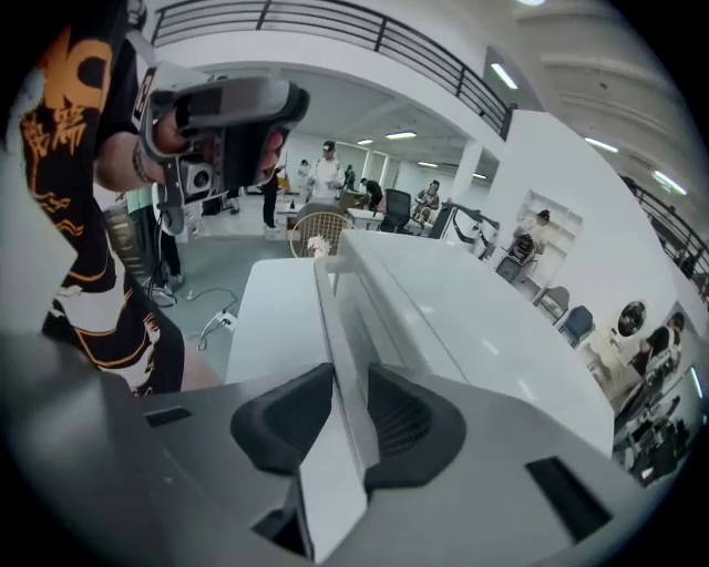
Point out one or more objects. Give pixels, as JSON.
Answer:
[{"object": "door handle", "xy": [330, 320]}]

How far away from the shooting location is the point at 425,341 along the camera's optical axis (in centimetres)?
11.2

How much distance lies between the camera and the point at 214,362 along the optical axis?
33.22 inches

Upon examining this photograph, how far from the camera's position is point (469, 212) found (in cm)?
220.5

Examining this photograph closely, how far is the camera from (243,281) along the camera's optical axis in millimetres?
1536

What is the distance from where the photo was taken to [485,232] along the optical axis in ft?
8.168

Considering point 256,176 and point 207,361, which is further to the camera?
point 207,361

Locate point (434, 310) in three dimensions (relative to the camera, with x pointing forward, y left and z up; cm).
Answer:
(13.8, -7.4, -2.6)

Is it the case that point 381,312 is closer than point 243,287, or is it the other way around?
point 381,312

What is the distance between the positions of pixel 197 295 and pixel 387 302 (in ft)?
5.976

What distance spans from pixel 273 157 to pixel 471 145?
3.819 meters

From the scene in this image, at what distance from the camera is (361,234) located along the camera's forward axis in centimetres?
24.4

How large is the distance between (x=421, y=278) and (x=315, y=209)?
4.367 feet

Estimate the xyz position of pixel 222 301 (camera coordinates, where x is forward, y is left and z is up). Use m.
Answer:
(1.250, 1.132, -0.180)

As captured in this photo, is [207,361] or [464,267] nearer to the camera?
[464,267]

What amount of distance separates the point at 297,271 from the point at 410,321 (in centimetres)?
53.4

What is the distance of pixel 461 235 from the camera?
2.340 meters

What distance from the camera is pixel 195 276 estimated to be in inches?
55.87
